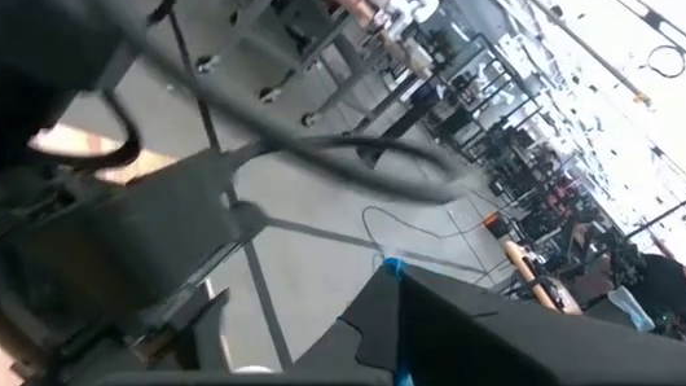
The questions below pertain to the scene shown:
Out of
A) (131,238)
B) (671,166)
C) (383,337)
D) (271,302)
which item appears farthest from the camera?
(671,166)

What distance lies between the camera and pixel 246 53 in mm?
3675

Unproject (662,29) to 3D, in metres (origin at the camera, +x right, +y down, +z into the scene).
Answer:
(2.391, -1.227, 3.087)

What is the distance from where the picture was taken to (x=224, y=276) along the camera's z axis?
181.7 cm

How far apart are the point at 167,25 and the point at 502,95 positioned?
13.404 ft

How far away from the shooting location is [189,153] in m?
2.211

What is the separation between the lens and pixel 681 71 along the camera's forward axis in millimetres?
3647

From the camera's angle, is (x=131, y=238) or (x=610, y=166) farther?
(x=610, y=166)

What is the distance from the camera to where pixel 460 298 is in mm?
75

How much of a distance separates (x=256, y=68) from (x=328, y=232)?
5.765 feet

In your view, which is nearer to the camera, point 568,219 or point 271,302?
point 271,302

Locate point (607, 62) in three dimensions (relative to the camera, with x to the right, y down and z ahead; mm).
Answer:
(2877, -1413, 4487)

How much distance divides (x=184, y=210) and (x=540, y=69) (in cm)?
576.4

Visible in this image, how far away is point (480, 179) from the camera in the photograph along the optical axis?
5.714 m

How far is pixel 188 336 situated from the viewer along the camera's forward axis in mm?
182

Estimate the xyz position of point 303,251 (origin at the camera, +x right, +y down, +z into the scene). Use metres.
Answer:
(-0.222, 0.335, 2.375)

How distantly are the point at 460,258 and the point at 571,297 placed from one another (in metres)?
1.744

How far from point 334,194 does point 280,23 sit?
4.798ft

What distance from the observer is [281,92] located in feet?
11.298

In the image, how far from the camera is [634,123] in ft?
13.836

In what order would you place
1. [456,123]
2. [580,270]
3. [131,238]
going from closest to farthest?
1. [131,238]
2. [580,270]
3. [456,123]

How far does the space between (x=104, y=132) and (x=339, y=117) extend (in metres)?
2.657
